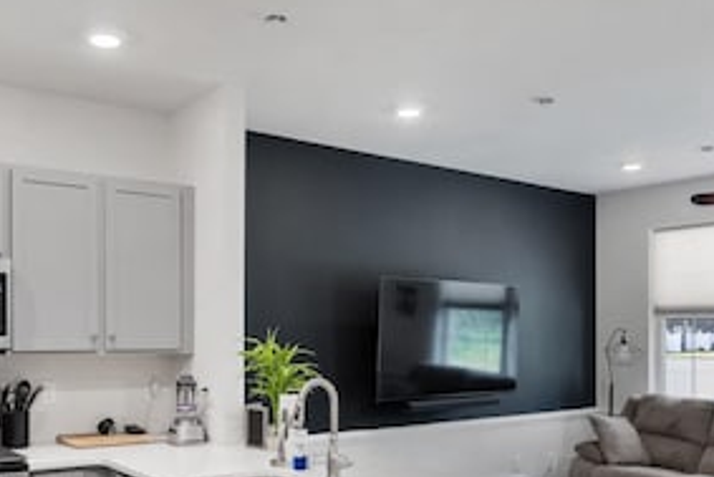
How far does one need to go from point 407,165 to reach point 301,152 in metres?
1.01

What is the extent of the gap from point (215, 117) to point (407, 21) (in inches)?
48.1

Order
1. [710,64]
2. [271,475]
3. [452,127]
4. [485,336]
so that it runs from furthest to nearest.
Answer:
1. [485,336]
2. [452,127]
3. [710,64]
4. [271,475]

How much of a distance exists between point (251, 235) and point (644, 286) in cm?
381

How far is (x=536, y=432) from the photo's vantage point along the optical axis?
6.74 metres

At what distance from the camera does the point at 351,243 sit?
5.61m

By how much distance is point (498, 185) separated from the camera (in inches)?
267

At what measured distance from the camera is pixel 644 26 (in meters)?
3.61

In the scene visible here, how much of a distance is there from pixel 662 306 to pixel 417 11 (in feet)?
15.1

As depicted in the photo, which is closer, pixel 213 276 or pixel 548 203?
pixel 213 276

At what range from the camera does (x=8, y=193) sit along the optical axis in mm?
3739

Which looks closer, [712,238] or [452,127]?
[452,127]

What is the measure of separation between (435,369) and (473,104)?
2.00m

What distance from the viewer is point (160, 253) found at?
4.17 metres

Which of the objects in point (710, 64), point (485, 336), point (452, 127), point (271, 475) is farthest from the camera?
point (485, 336)

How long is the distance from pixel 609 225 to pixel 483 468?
2605mm

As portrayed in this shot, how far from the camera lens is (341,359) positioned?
17.8ft

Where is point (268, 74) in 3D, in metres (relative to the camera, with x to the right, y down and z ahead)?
(-0.45, -0.79, 4.06)

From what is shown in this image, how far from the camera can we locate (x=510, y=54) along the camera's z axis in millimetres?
3913

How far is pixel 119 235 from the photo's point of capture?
4.05 m

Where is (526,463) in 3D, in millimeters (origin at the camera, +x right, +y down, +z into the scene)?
(1419, 1905, 6649)

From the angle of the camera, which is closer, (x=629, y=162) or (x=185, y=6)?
(x=185, y=6)

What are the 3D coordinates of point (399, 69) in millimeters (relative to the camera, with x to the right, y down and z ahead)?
(197, -805, 4056)
